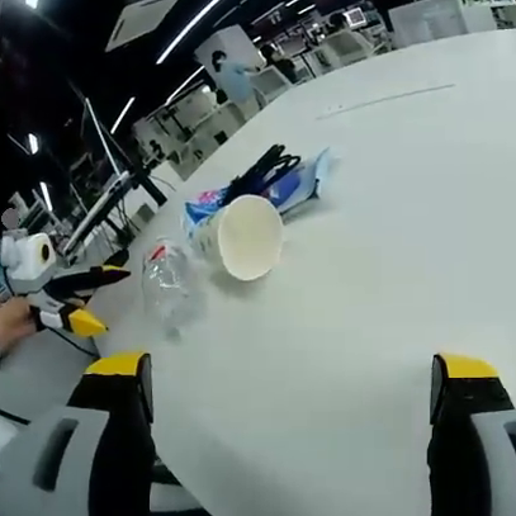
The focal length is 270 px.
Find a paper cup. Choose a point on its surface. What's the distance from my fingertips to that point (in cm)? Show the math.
Where the fingertips would meet: at (308, 346), depth ≈ 12.8 cm
Paper cup: at (238, 238), depth ≈ 22.5 cm
Ahead = object depth − fingertip depth = 22.5 − 12.8 = 9.7 cm
Right of the fingertips ≈ -5.1 cm
Down from the fingertips ≈ -5.4 cm
Straight-line distance = √(ahead² + right² + down²) = √(9.7² + (-5.1)² + (-5.4)²) = 12.2 cm
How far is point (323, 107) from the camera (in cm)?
56.2
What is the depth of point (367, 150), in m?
0.305
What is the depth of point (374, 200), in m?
0.230
